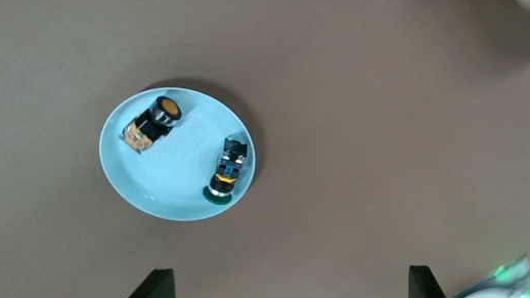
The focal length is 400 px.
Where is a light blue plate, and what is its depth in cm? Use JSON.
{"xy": [163, 180], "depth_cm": 51.6}
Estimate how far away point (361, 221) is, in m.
0.574
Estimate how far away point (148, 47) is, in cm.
44.4
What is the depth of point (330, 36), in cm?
45.8
